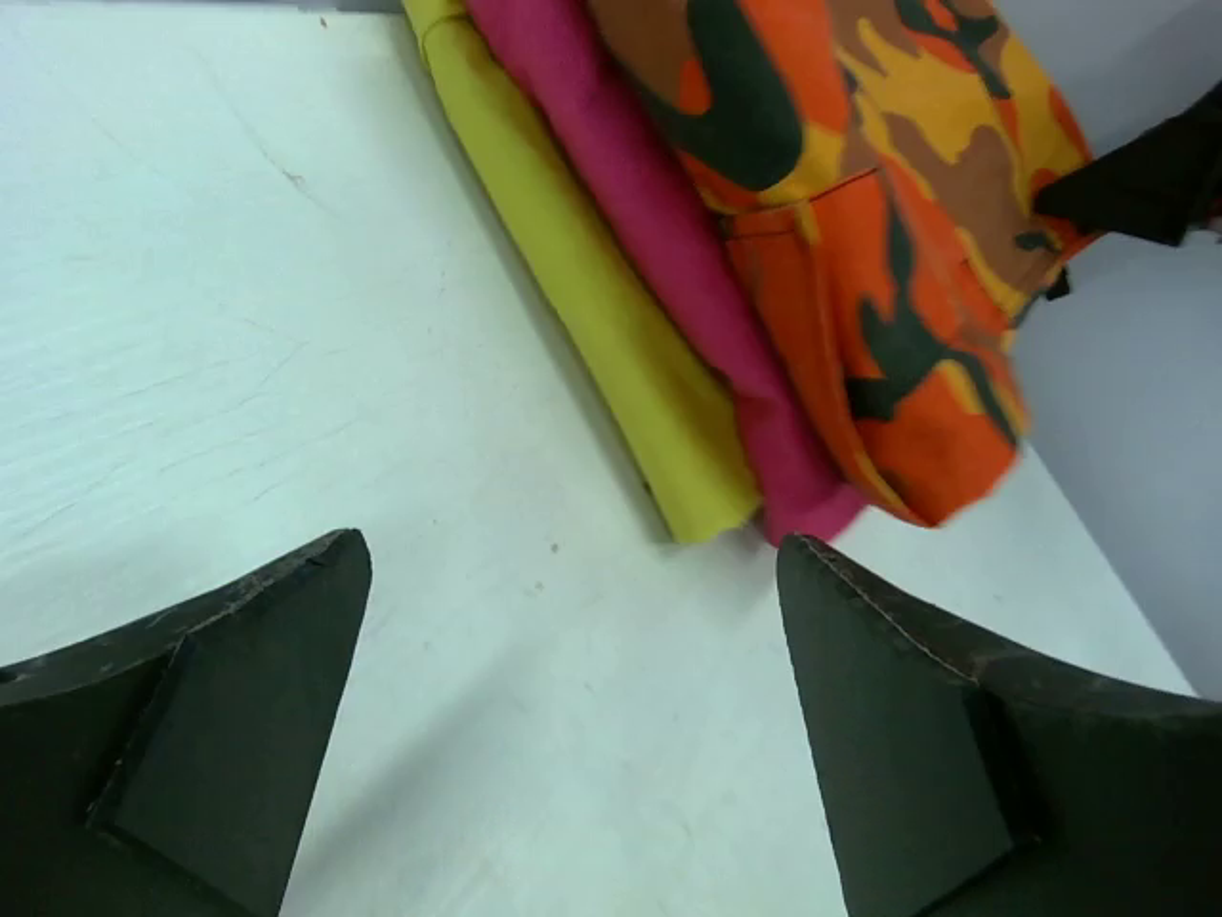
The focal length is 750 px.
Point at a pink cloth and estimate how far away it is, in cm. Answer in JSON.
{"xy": [545, 39], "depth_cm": 27.2}
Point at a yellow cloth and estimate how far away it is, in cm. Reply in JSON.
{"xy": [669, 402], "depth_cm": 27.9}
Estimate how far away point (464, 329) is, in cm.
25.9
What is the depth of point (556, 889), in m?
0.203
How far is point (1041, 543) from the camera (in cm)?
50.9
